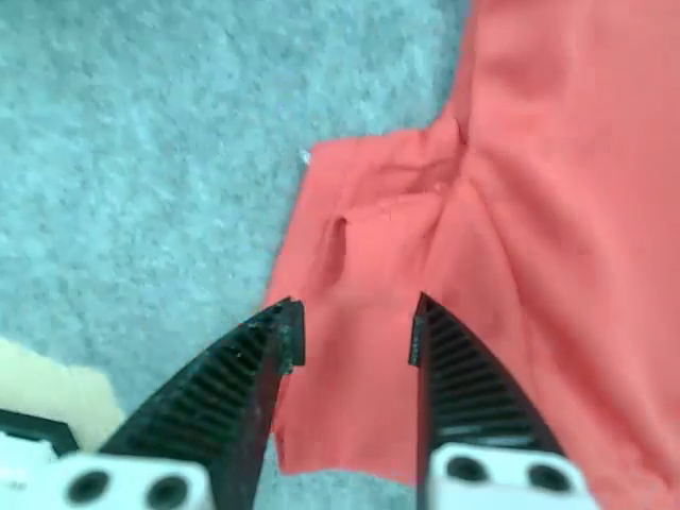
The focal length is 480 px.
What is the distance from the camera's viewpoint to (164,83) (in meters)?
0.134

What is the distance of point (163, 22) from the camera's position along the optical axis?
128 millimetres

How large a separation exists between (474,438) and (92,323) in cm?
13.2

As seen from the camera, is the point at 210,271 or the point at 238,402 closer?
the point at 238,402

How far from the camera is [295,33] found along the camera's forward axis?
0.133 m

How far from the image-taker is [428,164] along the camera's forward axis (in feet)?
0.469

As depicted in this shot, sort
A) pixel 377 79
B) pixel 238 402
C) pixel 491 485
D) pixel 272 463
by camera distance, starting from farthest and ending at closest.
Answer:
1. pixel 272 463
2. pixel 377 79
3. pixel 238 402
4. pixel 491 485

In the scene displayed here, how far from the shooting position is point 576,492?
2.93 inches

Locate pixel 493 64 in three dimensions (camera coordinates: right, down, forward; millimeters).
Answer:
(45, -52, 138)

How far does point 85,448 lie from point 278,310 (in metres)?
0.114

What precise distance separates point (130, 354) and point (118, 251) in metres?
0.039

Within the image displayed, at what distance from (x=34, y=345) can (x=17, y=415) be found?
0.105 ft

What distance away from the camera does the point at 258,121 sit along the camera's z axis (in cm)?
14.2

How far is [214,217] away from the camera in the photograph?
0.501ft

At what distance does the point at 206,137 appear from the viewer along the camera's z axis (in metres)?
0.143

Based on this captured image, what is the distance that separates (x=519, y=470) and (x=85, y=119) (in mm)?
138

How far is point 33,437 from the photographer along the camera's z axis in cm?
17.6

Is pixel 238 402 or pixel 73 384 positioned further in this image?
pixel 73 384

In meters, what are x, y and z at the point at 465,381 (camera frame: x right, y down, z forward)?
(0.027, 0.028, 0.099)

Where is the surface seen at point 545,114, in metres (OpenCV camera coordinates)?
(0.060, -0.038, 0.136)

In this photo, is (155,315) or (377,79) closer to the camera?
(377,79)

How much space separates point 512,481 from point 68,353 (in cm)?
15.1

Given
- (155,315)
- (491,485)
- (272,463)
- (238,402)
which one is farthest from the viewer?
(272,463)
